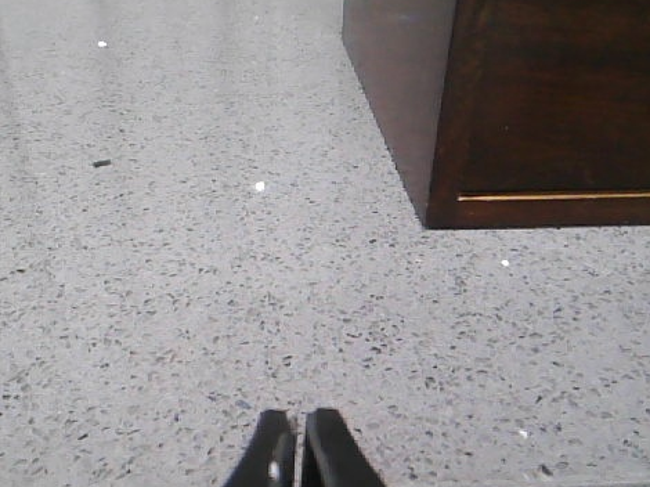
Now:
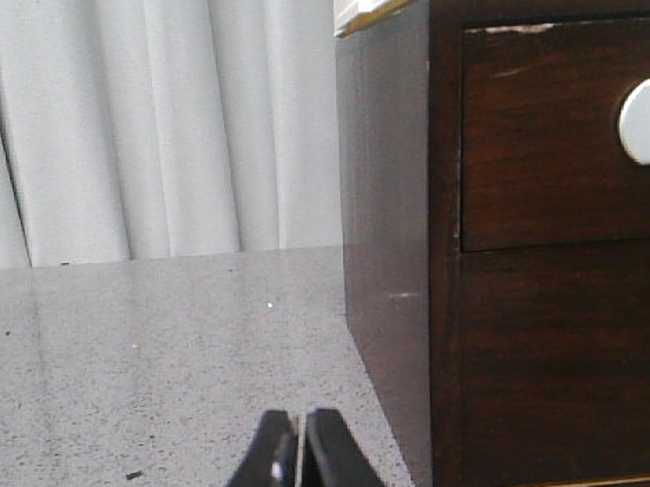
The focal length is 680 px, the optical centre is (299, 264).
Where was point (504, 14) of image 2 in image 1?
out of view
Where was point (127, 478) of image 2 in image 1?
[94, 165]
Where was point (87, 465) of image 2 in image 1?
[49, 151]
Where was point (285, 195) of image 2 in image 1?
out of view
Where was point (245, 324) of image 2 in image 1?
[228, 34]
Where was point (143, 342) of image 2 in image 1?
[112, 42]
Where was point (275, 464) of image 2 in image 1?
on the gripper
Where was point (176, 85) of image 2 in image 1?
out of view
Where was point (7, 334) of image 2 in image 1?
out of view
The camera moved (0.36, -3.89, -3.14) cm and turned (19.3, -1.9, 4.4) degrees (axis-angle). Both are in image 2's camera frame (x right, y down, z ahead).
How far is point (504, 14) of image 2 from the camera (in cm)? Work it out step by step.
Same point in image 1: out of view, so can't triangulate
Depth ≈ 23.5 cm
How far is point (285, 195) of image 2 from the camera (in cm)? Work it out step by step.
Same point in image 1: out of view, so can't triangulate
Depth ≈ 79.0 cm
